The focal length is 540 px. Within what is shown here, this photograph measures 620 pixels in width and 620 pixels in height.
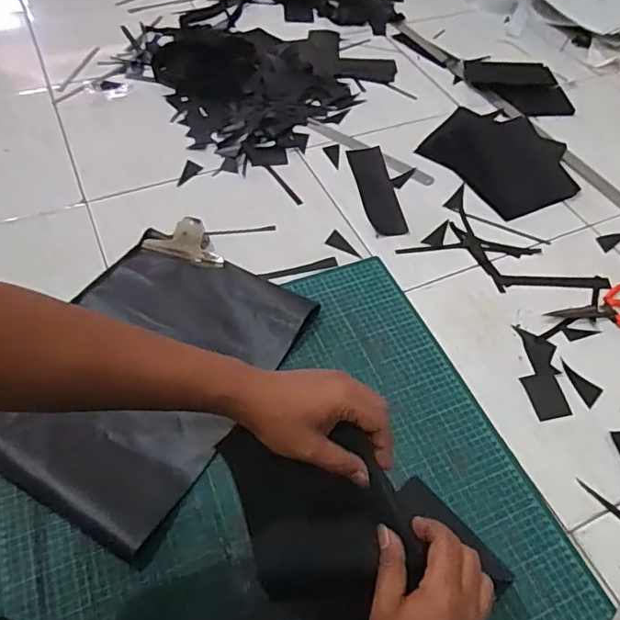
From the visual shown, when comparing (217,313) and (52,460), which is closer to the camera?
(52,460)

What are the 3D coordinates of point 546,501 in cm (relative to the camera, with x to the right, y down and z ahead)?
(29.0, 23.5, 65.6)

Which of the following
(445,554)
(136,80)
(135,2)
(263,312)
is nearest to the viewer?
(445,554)

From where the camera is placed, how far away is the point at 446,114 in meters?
1.192

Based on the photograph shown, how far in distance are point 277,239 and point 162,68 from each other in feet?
1.902

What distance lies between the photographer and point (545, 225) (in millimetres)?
966

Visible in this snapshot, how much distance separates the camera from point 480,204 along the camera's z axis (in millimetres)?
994

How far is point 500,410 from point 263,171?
0.610 meters

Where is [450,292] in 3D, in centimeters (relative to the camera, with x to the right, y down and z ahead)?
(22.7, -2.8, 86.8)

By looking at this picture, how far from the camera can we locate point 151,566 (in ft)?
2.012

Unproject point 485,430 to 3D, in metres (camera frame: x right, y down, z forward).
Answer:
(0.232, 0.159, 0.711)

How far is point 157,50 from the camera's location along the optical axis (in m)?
1.283

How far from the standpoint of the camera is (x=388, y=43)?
53.75 inches

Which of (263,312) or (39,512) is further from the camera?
(263,312)

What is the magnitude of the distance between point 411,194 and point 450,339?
32.9cm

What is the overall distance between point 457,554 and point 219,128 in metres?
0.948

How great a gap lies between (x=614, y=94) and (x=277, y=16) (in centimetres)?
86.2

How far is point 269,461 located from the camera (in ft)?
1.650

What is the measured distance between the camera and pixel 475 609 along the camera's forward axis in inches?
14.85

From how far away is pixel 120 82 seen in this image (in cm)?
120.5

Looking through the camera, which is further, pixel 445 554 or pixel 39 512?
pixel 39 512

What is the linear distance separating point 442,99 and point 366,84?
0.175 m

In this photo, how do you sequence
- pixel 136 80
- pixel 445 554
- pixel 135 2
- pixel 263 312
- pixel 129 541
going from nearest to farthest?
pixel 445 554
pixel 129 541
pixel 263 312
pixel 136 80
pixel 135 2
